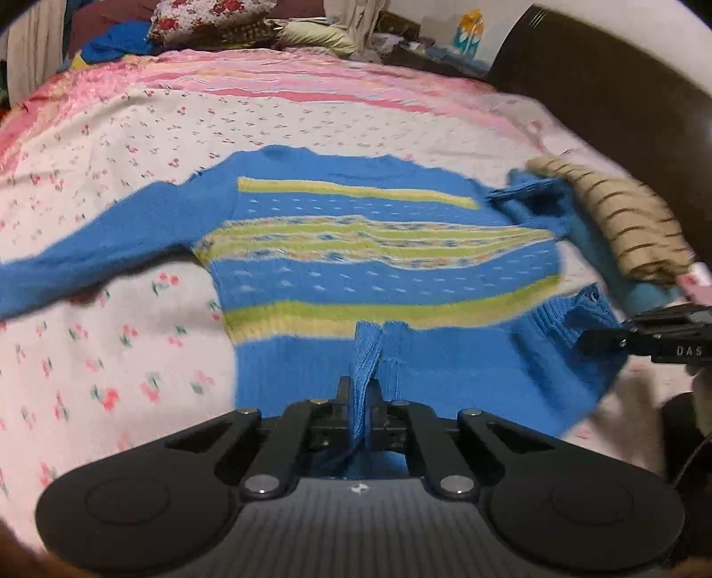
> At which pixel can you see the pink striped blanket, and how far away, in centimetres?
(266, 84), 53.8 cm
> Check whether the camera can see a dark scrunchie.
no
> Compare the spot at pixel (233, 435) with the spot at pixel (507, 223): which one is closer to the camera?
spot at pixel (233, 435)
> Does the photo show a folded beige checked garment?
yes
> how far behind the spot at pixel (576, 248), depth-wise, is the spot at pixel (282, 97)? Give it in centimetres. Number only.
9.2
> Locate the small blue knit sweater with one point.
(356, 276)
